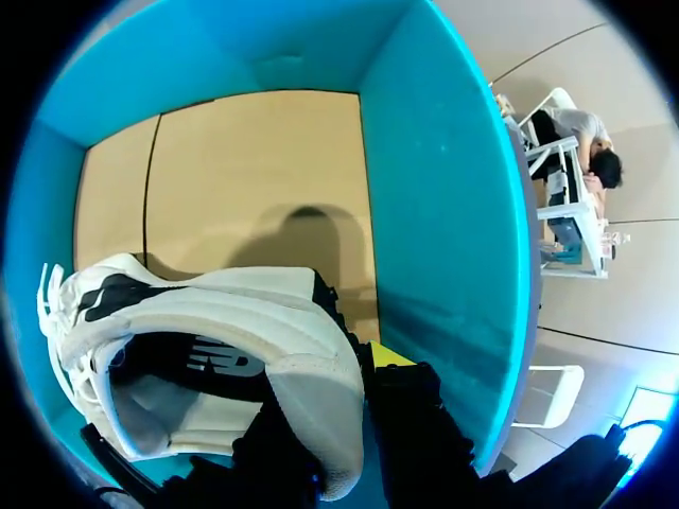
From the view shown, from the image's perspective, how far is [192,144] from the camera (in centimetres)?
14.1

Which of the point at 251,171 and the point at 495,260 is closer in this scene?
the point at 495,260

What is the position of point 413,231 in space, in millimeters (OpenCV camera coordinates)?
(36, -18, 133)

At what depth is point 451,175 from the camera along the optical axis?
0.094 m

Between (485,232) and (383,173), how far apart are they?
104 millimetres

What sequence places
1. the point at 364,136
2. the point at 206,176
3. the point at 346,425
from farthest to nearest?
the point at 364,136 > the point at 206,176 > the point at 346,425

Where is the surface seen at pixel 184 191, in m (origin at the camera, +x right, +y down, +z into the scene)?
(-0.144, -0.059, 0.143)

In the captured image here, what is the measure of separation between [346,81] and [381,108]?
60mm

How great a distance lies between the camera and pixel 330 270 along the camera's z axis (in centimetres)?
18.1

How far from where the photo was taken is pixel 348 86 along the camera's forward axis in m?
0.170

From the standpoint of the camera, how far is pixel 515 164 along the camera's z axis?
64 mm

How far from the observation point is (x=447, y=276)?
106 millimetres

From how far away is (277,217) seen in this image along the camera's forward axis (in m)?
0.168

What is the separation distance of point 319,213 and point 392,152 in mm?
75

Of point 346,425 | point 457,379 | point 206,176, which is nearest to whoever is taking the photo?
point 346,425

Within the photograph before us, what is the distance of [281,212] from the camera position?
16.9cm

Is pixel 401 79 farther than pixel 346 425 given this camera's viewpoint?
Yes

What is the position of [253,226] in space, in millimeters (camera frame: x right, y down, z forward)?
(-80, -27, 162)

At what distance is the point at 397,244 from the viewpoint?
0.154m

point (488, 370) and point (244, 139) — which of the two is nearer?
point (488, 370)

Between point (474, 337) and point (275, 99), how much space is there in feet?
0.784

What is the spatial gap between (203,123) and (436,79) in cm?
19.5
